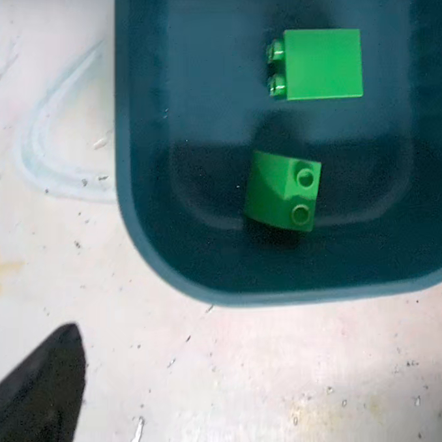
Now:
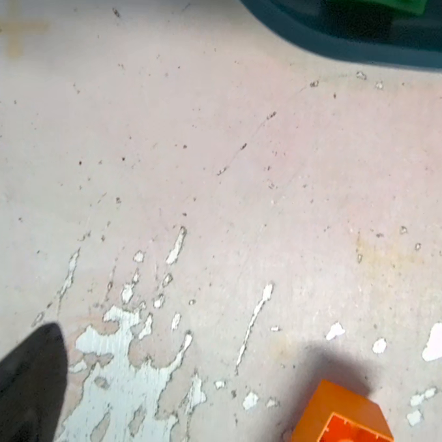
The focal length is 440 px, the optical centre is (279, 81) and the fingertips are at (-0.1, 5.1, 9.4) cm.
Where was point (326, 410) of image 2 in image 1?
out of view
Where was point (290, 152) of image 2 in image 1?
[227, 338]
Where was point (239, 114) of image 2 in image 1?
[182, 311]
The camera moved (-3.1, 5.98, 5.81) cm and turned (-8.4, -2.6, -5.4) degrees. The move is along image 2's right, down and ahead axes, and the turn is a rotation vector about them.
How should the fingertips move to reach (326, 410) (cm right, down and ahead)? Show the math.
Same point in image 1: out of view, so can't triangulate
Depth by eye ≈ 19.2 cm
Right of the camera ≈ 2.1 cm
Down from the camera ≈ 13.4 cm
Offset = (right, down, depth) - fingertips = (2.1, 13.4, 19.2) - (-0.1, 5.1, 9.4) = (2.2, 8.3, 9.8) cm
Would the fingertips close on that exact spot? no
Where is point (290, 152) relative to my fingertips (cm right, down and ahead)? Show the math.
Same point in image 1: (227, 338)
Lens distortion: small, but non-square pixels can throw off triangulation
Depth by eye ≈ 19.1 cm
Right of the camera ≈ 0.5 cm
Down from the camera ≈ 2.9 cm
Offset = (right, down, depth) - fingertips = (0.5, 2.9, 19.1) - (-0.1, 5.1, 9.4) = (0.6, -2.2, 9.7) cm
Would the fingertips close on that exact spot? no
